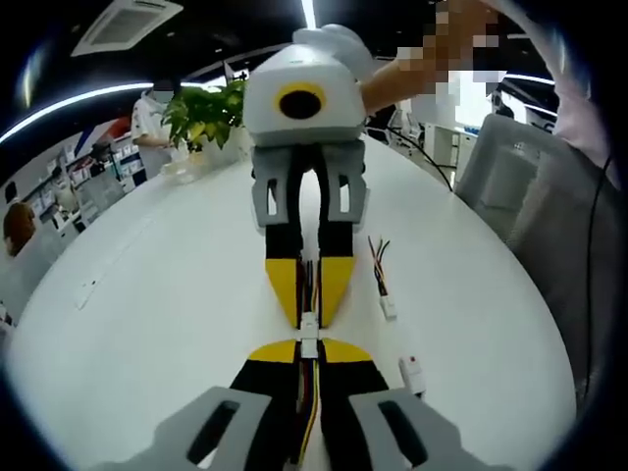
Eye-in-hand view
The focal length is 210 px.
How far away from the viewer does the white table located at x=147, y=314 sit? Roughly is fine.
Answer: Estimated at 15 centimeters.
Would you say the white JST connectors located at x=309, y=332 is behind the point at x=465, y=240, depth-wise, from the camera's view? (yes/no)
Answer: no
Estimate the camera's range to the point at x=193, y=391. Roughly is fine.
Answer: Around 9 centimeters.
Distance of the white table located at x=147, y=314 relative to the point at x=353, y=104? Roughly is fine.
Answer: approx 24 centimeters
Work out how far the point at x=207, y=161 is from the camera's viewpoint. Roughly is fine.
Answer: Roughly 56 centimeters from the viewpoint.
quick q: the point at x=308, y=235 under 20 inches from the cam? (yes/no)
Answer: yes
